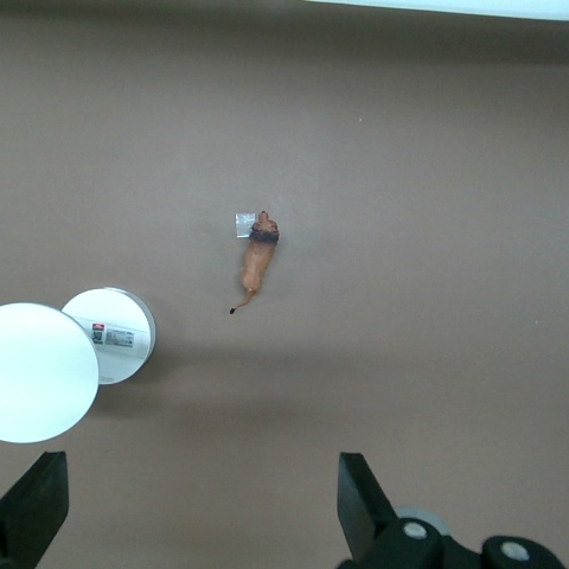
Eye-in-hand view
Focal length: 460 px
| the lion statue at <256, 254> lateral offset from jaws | Right 4 cm |
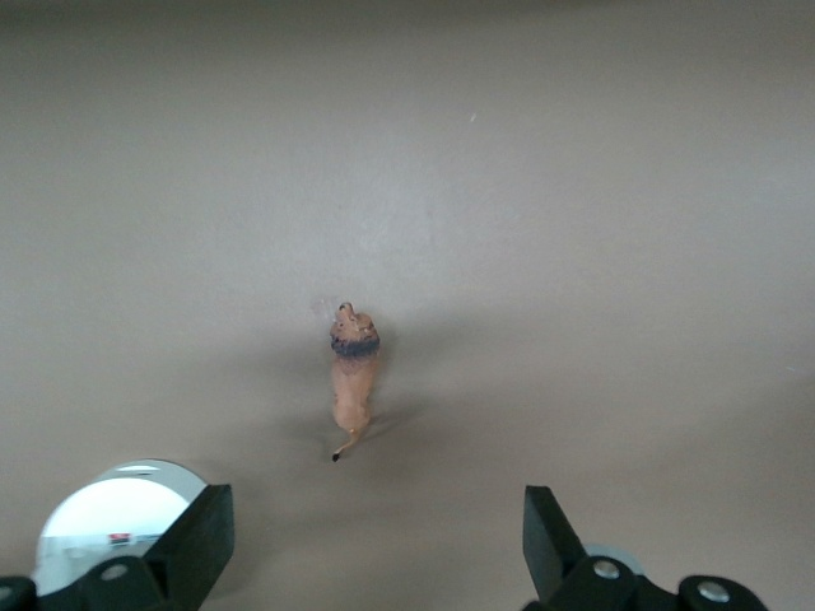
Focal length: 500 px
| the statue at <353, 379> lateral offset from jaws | Left 3 cm |
